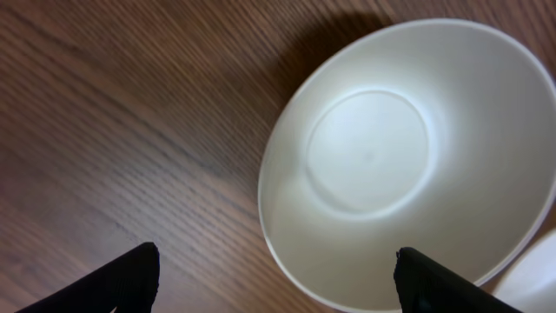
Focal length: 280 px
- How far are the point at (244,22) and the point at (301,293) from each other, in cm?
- 22.1 centimeters
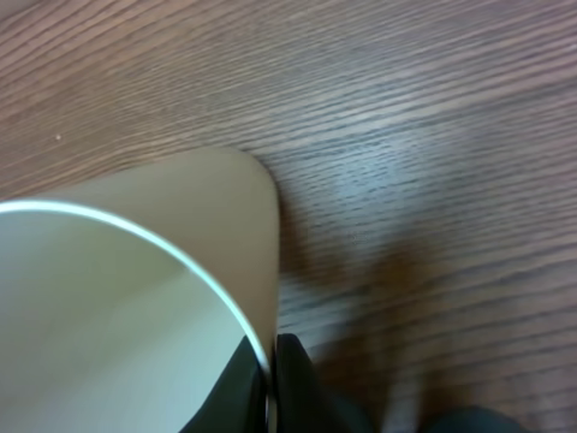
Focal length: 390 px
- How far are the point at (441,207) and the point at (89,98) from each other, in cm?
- 25.1 centimeters
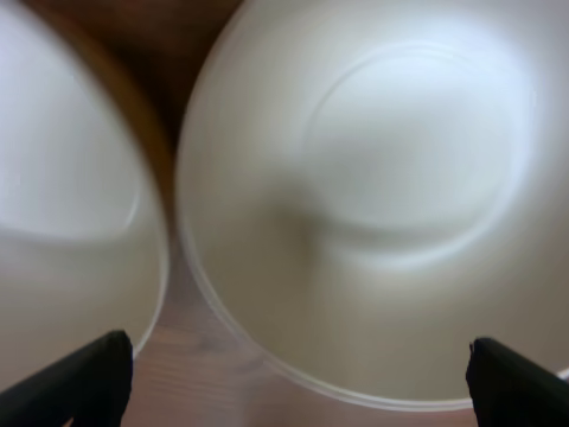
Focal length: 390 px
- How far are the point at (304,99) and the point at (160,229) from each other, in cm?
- 9.7 centimeters
